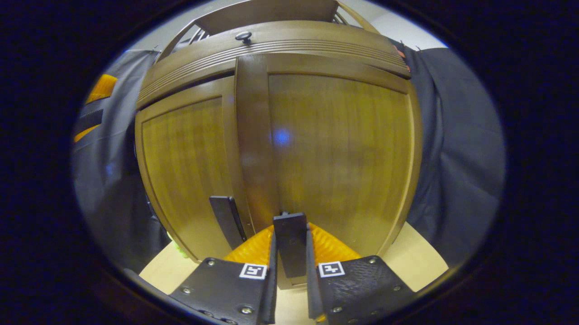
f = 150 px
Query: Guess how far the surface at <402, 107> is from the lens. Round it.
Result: approx. 14 cm
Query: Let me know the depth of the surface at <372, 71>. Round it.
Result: approx. 13 cm
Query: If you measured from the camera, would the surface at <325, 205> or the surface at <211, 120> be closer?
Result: the surface at <211, 120>
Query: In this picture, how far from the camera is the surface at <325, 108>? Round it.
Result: approx. 15 cm
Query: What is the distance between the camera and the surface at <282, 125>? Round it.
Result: approx. 15 cm
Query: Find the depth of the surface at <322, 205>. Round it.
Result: approx. 18 cm
